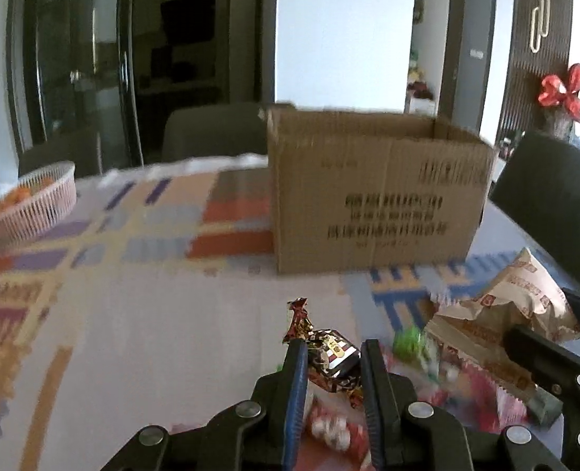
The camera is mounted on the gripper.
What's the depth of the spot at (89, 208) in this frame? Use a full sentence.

The distance from the camera to the spot at (89, 208) is 21.2 inches.

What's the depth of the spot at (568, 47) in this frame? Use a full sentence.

The distance from the camera to the spot at (568, 47) is 62.2 inches.

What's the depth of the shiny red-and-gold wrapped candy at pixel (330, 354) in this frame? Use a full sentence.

The distance from the camera to the shiny red-and-gold wrapped candy at pixel (330, 354) is 4.6 inches.

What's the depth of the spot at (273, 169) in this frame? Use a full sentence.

The distance from the camera to the spot at (273, 169) is 10.8 inches.

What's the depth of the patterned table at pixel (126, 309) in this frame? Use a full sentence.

The distance from the camera to the patterned table at pixel (126, 309) is 11.9 inches.

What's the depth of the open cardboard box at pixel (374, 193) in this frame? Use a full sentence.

The distance from the camera to the open cardboard box at pixel (374, 193) is 11.5 inches.

